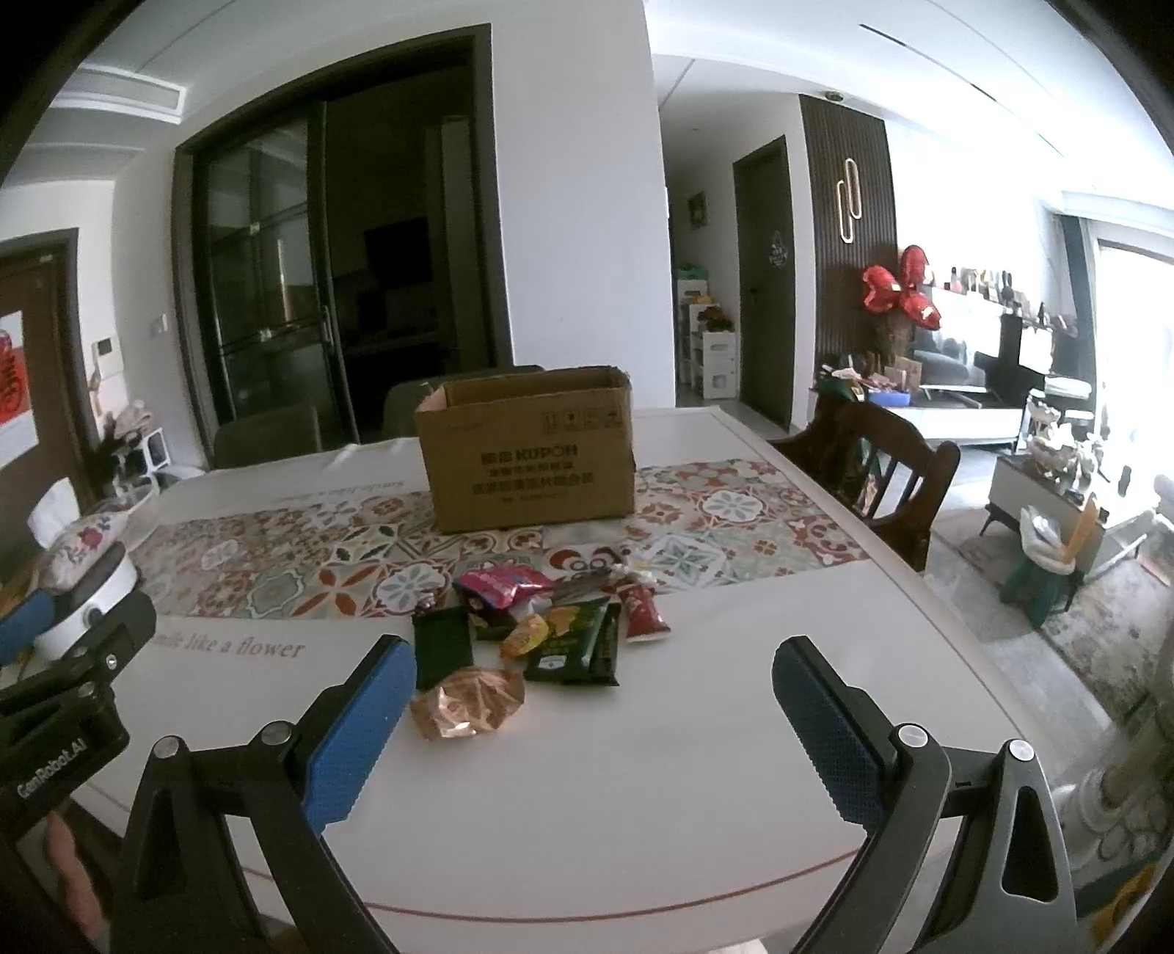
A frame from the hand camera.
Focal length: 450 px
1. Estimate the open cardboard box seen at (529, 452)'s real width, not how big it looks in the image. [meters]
0.229 m.
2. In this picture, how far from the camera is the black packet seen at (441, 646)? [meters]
0.339 m.
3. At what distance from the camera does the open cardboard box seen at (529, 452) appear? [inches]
18.7 in.
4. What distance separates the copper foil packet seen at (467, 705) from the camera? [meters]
0.262 m.
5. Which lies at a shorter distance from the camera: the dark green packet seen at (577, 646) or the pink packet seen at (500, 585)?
The dark green packet.
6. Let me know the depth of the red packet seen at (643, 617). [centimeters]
34.4 cm.
